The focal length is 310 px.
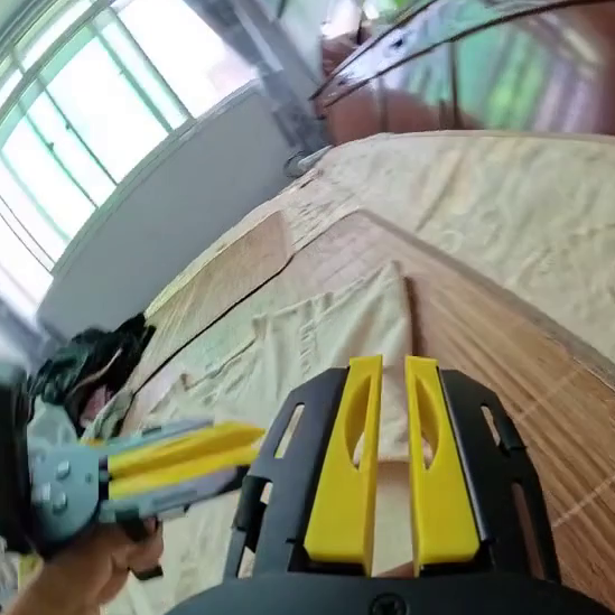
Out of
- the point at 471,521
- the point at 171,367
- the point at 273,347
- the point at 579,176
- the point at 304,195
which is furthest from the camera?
the point at 304,195

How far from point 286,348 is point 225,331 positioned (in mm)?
274

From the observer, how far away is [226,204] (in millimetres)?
2408

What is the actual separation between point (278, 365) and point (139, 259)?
243.6 centimetres

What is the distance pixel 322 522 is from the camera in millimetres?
58

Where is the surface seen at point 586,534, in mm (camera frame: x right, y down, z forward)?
(157, 129, 97)

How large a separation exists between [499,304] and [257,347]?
1.327 ft

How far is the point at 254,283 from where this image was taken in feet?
2.69

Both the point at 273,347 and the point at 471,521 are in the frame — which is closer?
the point at 471,521

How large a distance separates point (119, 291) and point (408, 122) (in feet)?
8.41

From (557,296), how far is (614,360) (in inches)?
3.53

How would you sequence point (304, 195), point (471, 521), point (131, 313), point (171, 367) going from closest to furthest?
point (471, 521), point (171, 367), point (304, 195), point (131, 313)

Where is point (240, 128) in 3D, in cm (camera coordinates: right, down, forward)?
(-56.5, -135.2, 223.0)

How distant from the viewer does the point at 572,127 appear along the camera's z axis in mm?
270

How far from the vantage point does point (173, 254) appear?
247.2 centimetres

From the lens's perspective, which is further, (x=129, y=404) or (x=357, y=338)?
(x=129, y=404)

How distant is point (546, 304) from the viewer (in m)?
0.23

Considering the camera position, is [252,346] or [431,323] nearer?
[431,323]

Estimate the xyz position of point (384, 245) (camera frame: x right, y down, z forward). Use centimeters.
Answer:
(13.0, -11.0, 53.2)

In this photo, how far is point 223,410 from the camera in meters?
0.47

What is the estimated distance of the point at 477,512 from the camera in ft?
0.17

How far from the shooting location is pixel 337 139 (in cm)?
146.1

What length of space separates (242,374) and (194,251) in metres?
2.19
